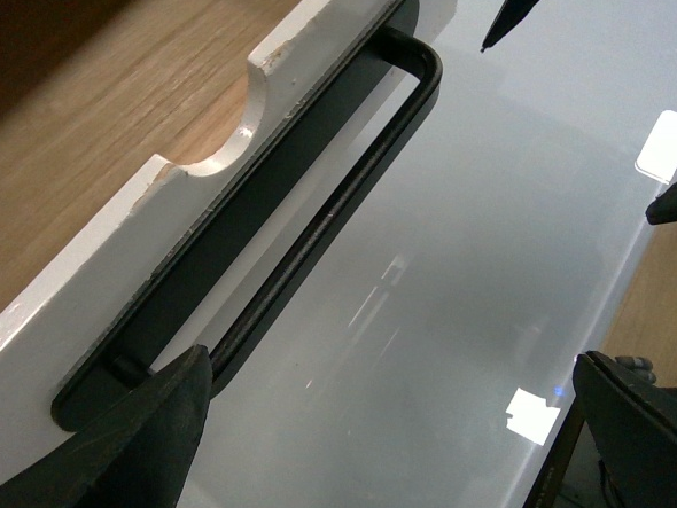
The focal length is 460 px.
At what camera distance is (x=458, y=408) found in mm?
285

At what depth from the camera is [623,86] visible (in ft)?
1.25

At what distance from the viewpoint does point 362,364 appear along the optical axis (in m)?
0.30

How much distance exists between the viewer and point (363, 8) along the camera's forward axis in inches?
6.52

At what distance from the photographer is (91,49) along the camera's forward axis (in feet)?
0.80

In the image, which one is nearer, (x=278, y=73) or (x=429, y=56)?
(x=278, y=73)

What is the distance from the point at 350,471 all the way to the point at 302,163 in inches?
7.77

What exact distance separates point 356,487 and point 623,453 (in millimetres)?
220

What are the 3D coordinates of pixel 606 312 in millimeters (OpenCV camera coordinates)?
(181, 40, 302)

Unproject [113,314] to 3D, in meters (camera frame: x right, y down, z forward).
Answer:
(-0.066, 0.018, 0.135)

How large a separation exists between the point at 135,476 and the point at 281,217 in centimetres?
12.0

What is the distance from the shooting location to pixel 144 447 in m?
0.07

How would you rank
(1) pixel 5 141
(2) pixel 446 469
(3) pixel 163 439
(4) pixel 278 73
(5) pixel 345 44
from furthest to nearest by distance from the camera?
(2) pixel 446 469 > (1) pixel 5 141 > (5) pixel 345 44 > (4) pixel 278 73 > (3) pixel 163 439

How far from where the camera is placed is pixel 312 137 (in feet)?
0.57

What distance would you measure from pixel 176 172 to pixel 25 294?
0.161ft

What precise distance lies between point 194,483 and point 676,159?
0.41 m

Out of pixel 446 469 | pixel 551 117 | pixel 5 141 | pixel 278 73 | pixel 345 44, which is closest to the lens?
pixel 278 73

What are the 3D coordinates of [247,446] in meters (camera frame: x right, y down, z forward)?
(-0.058, 0.123, 0.290)

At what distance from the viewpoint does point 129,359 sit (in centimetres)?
14.1

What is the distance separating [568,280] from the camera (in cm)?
31.3

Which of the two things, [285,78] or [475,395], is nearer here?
[285,78]

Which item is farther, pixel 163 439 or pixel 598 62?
pixel 598 62

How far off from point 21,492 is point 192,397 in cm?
3.2
